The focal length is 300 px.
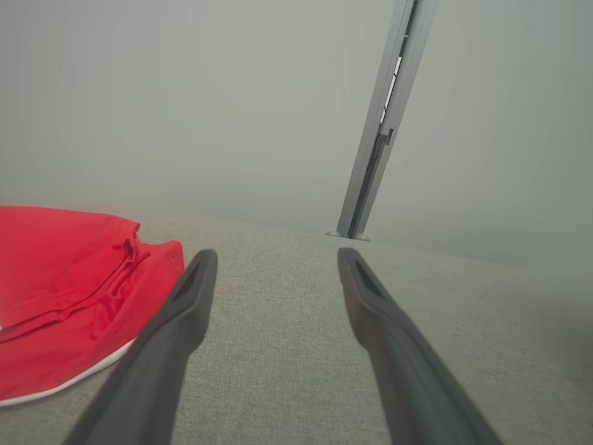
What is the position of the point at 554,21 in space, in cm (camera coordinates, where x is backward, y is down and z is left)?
(-55.9, -37.6, -48.4)

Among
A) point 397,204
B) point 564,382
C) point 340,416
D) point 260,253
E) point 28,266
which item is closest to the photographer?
point 340,416

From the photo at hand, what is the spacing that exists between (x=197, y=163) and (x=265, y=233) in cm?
34.3

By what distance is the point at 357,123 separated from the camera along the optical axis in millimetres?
646

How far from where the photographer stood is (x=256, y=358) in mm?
237

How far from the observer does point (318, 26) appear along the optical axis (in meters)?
0.566

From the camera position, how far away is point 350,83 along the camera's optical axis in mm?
611

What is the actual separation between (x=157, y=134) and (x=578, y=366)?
75.4 centimetres

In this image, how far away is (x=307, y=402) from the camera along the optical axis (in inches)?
8.42

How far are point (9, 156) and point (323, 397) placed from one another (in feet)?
2.916

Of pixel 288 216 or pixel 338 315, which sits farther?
pixel 288 216

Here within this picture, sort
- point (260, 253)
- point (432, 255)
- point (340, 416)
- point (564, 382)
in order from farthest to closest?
point (432, 255) > point (260, 253) > point (564, 382) > point (340, 416)

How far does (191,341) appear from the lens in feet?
0.259

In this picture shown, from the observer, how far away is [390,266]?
0.405m

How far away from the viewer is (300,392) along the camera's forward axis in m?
0.218

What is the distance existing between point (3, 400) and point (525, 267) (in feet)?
3.217

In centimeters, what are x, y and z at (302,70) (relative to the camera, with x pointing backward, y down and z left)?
(-60.0, -30.1, -1.2)

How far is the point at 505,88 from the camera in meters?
0.613

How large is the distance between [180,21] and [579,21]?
29.67 inches

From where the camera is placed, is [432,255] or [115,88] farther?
[115,88]

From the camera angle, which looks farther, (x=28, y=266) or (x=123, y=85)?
(x=123, y=85)

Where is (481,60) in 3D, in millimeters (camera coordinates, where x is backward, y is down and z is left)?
(-593, -315, -359)

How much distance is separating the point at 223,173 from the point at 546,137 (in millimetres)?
700
